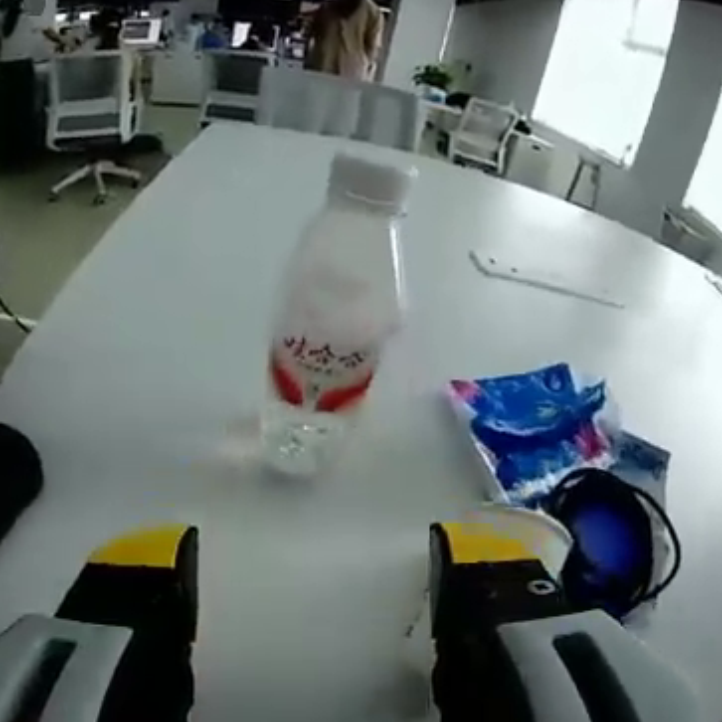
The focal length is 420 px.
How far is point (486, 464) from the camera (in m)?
0.235
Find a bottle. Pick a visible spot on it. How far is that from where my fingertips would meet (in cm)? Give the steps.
Where the fingertips would meet: at (307, 508), depth ~ 12.4 cm
Bottle: at (345, 277), depth ~ 15.5 cm
Forward = object depth - fingertip depth = 15.5 - 12.4 = 3.1 cm
Right of the fingertips ~ 1.4 cm
Down from the fingertips ~ -7.6 cm
Total distance = sqrt(forward**2 + right**2 + down**2) = sqrt(3.1**2 + 1.4**2 + (-7.6)**2) = 8.3 cm
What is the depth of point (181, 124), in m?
3.430
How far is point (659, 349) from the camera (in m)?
0.453
